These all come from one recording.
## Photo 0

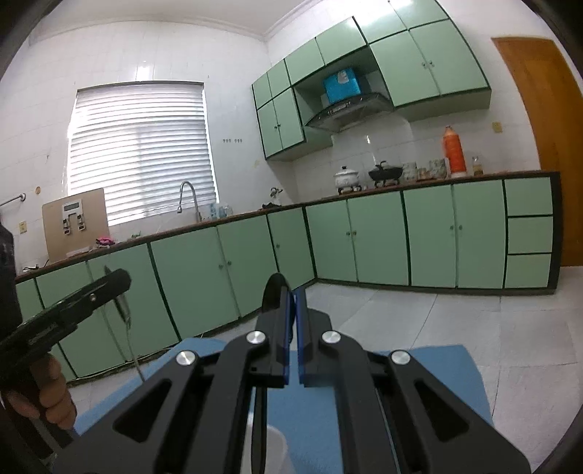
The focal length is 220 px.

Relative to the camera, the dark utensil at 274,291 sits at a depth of 0.11 m.
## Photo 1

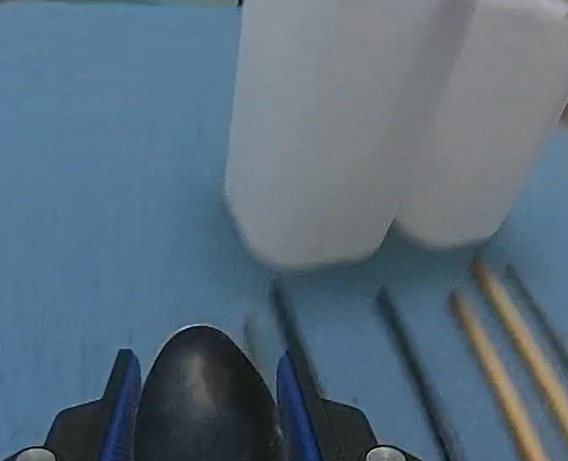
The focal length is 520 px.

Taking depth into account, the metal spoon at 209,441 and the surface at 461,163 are 0.16 m apart.
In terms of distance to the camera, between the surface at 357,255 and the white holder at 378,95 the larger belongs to the surface at 357,255.
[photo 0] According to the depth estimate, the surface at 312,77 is 1.72 m from the camera.
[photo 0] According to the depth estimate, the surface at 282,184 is 2.58 m from the camera.
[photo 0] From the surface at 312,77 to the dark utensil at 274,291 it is 2.26 m.
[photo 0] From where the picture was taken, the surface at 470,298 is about 1.10 m away.
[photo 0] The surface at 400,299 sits 1.42 m from the camera.
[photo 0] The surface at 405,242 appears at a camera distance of 1.43 m.
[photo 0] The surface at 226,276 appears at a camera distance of 1.50 m.
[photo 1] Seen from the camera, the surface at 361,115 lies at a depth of 0.16 m.
